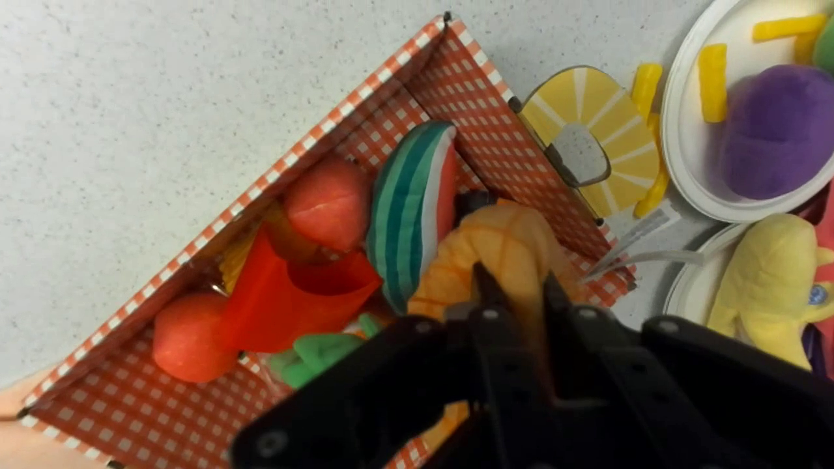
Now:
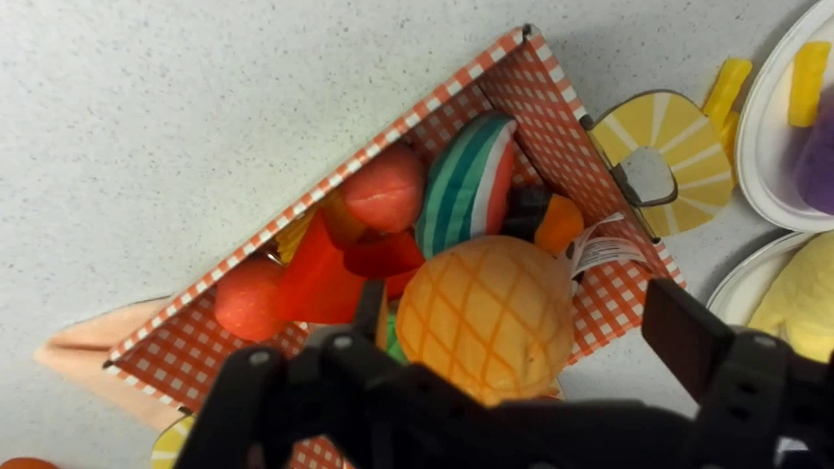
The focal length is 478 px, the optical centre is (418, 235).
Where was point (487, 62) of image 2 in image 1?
[413, 48]
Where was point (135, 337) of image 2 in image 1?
[55, 376]
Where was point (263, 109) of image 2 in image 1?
[201, 136]
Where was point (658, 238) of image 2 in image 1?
[601, 219]
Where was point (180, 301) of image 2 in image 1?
[107, 326]
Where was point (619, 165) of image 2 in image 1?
[552, 145]
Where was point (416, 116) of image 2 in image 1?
[349, 105]
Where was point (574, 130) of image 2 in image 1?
[505, 116]
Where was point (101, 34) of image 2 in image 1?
[27, 67]
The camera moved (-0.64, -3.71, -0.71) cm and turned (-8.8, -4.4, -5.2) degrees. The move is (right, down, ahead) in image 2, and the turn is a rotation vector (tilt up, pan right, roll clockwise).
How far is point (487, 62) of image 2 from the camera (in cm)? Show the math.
In image 1: (413, 48)
Lens distortion: small
With the camera's turn undone = (413, 48) rotated by (8.8, 4.4, 5.2) degrees = (473, -42)
Shift in y = -42 - 62 = -104 px
Pixels from centre = -42 - 235 = -277 px
Depth = (focal length * move down - pixels from centre * move ahead) / shift = (478 * (-3.71) - (-277) * (-0.71)) / (-104) = (-1773.38 - 196.67) / (-104) = -1970.05 / (-104) = 18.9 cm
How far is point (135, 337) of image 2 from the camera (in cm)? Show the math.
In image 1: (55, 376)
Lens distortion: small
With the camera's turn undone = (55, 376) rotated by (8.8, 4.4, 5.2) degrees = (111, 265)
Shift in y = 265 - 337 = -72 px
Pixels from centre = 265 - 235 = 30 px
Depth = (focal length * move down - pixels from centre * move ahead) / shift = (478 * (-3.71) - 30 * (-0.71)) / (-72) = (-1773.38 - (-21.3)) / (-72) = -1752.08 / (-72) = 24.3 cm
